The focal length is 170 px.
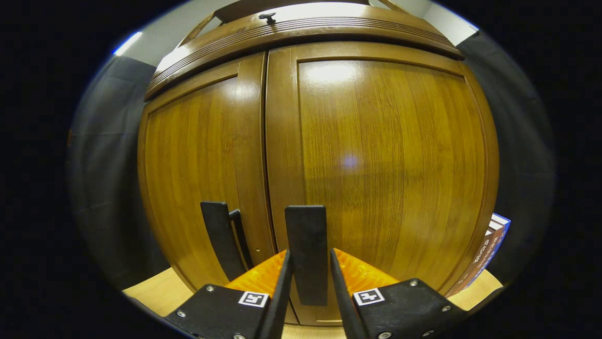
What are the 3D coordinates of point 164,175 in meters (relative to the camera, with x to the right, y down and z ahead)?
(-0.199, 0.009, 0.181)

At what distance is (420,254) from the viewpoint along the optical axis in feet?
0.43

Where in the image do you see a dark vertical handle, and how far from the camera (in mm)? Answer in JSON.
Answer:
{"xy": [308, 230], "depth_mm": 121}

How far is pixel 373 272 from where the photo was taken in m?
0.08

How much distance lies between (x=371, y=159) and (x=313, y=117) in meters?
0.07

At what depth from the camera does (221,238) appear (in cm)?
13.2

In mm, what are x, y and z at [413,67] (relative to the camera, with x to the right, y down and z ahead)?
(119, -125, 112)

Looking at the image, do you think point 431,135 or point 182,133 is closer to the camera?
point 431,135

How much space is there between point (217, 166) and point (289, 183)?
0.272ft

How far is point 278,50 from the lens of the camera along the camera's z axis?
138mm

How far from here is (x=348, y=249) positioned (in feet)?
0.49

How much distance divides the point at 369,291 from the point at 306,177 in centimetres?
11.4

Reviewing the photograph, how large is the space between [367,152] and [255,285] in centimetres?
14.4

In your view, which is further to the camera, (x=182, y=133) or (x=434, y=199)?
(x=182, y=133)

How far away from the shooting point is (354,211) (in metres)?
0.14

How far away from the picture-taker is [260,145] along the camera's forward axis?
0.15m

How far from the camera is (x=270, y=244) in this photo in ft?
0.53
